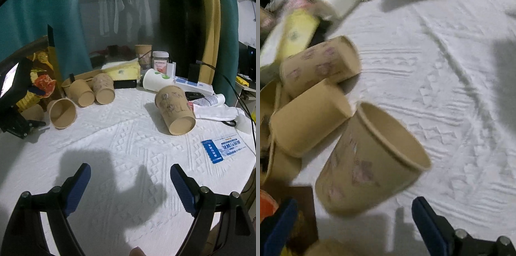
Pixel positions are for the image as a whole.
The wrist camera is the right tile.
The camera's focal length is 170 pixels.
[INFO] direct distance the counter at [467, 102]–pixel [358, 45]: 17.2 centimetres
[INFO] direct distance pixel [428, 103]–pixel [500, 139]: 7.9 centimetres
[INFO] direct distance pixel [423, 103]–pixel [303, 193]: 18.5 centimetres
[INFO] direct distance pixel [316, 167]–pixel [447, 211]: 17.6 centimetres
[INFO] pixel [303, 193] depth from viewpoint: 19.5 centimetres
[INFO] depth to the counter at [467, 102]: 15.2 centimetres
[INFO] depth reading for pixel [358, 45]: 23.4 centimetres
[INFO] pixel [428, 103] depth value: 16.9 centimetres
